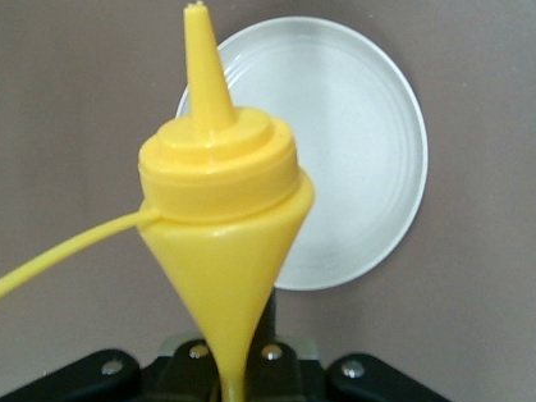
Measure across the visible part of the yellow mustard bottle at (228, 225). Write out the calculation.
Real span ≈ 3.6 cm
Edges: (145, 201), (290, 243)
Span in pixels = √((290 - 145)² + (243 - 201)²) = 151 px
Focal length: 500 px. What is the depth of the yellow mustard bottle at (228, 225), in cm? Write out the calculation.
Distance = focal length · real span / span in pixels = 500 · 3.6 / 151 = 11.9 cm
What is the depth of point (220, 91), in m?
0.118
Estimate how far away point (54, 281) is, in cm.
48.1
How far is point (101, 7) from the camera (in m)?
0.442
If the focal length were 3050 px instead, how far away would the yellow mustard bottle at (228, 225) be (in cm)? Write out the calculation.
Distance = focal length · real span / span in pixels = 3050 · 3.6 / 151 = 72.7 cm
